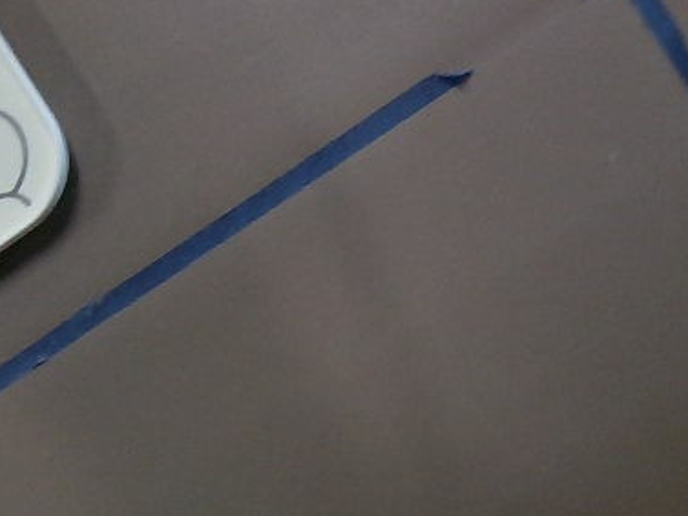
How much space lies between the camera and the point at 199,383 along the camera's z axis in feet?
1.187

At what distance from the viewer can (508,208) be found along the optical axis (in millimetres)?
351

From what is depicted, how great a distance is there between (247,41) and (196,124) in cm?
4.2

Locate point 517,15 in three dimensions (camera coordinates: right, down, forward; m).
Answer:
(0.071, -0.099, 0.352)

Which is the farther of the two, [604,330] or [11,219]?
[11,219]

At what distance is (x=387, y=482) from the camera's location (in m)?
0.353

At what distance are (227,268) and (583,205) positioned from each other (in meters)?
0.150

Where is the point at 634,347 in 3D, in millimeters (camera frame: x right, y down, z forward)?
(118, 36, 345)

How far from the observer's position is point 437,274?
0.353 m

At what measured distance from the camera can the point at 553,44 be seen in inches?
13.81

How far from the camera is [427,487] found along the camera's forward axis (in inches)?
13.83

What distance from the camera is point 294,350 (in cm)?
35.8

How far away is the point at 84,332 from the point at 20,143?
0.290 feet

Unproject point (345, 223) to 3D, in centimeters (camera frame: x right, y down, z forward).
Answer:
(0.1, -1.5, 35.7)

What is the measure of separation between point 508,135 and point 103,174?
174 mm

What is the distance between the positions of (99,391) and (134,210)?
0.265 ft

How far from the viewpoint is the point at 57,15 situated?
37.2 centimetres

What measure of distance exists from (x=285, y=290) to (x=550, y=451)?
0.128m

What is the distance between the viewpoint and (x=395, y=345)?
1.162 feet
